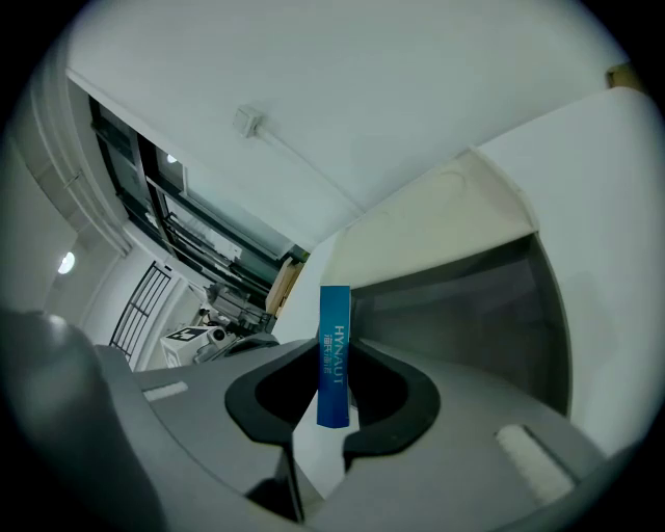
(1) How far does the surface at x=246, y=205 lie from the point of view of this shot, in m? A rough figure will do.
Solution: About 0.65 m.
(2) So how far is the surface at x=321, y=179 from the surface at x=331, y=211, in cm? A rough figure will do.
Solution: About 13 cm.
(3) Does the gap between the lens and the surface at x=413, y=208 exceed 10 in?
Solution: No.
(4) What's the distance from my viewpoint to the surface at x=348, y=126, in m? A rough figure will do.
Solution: About 0.35 m.
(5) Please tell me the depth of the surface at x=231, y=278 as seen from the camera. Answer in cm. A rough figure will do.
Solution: About 261 cm.
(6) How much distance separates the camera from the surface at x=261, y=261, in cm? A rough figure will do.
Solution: About 159 cm.
